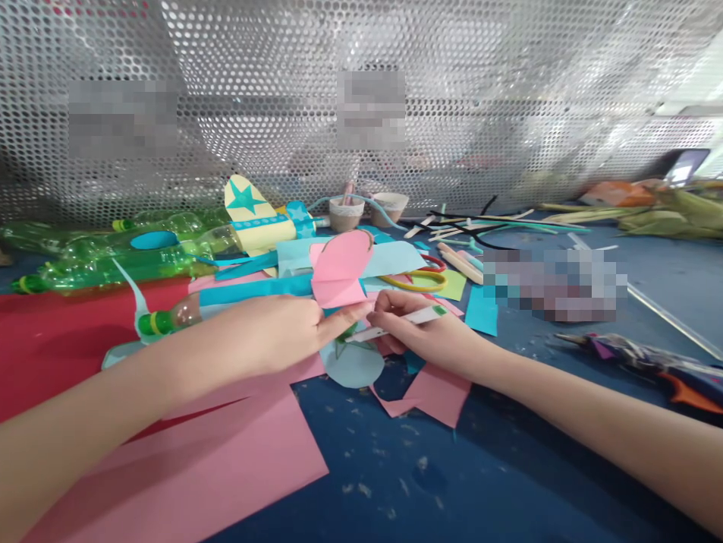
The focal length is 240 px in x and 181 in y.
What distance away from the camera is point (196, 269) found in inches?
12.63

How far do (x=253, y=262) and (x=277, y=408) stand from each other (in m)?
0.261

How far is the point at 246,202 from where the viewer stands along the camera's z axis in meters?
0.394

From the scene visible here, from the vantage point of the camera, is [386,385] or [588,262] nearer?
[386,385]

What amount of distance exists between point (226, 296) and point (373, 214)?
0.409 metres

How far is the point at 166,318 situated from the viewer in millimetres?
199

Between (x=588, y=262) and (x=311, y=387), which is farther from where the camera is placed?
(x=588, y=262)

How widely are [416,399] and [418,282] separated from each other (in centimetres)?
19.7

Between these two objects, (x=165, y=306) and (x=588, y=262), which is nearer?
(x=165, y=306)

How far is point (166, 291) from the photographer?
0.262 m

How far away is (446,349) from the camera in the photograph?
0.200 m

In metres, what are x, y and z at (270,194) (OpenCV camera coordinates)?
(-0.356, -0.401, 0.884)

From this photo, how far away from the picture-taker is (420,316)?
0.215 m

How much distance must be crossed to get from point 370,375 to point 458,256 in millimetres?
295

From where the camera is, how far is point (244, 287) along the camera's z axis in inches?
8.44

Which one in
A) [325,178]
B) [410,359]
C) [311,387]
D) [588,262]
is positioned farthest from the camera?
[325,178]

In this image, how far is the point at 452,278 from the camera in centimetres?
37.9

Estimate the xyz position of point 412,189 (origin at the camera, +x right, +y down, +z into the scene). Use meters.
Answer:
(0.149, -0.337, 0.785)

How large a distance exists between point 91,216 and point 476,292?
811 mm

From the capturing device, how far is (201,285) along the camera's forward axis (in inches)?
11.43

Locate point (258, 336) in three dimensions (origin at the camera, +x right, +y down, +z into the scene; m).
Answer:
(-0.061, 0.051, 0.132)

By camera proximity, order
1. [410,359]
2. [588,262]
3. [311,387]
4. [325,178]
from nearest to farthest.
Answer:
[311,387], [410,359], [588,262], [325,178]

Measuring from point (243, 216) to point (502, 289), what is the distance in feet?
1.377
